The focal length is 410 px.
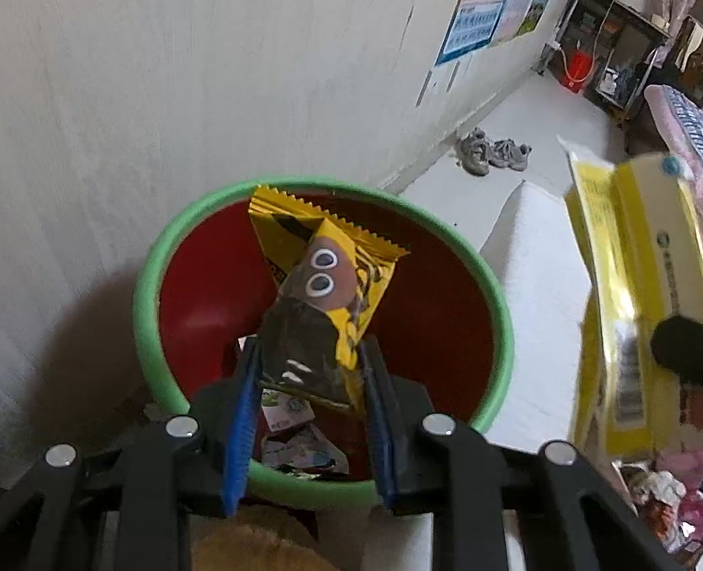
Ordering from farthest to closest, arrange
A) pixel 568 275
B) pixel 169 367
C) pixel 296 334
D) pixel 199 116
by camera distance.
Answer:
pixel 568 275 > pixel 199 116 > pixel 169 367 > pixel 296 334

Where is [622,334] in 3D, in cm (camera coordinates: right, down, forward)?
(9.0, 1.8, 11.3)

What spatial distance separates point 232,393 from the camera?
91 mm

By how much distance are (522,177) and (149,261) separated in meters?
1.348

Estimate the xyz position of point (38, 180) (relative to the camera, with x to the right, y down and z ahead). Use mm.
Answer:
(-226, -72, 224)

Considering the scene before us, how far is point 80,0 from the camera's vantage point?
0.529 ft

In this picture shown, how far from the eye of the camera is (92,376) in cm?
43.1

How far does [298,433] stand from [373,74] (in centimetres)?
49.8

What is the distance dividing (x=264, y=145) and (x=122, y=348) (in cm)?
31.3

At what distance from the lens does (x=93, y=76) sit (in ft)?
0.690

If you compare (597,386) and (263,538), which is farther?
(263,538)

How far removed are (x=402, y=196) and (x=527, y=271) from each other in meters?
0.751

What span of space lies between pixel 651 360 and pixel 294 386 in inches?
4.53

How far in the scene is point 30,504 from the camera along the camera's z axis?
4.9 centimetres

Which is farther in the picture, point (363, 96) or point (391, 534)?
point (363, 96)

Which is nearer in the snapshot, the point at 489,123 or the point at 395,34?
the point at 395,34

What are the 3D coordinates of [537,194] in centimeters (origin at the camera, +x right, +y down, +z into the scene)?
(21.9, -10.0, 43.4)

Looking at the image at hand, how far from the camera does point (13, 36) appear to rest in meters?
0.139

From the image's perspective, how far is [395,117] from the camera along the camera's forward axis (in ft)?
2.422

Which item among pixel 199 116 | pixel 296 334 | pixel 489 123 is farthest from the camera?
pixel 489 123

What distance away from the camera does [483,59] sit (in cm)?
100.5

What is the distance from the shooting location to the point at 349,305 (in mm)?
102

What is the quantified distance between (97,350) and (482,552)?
0.484m
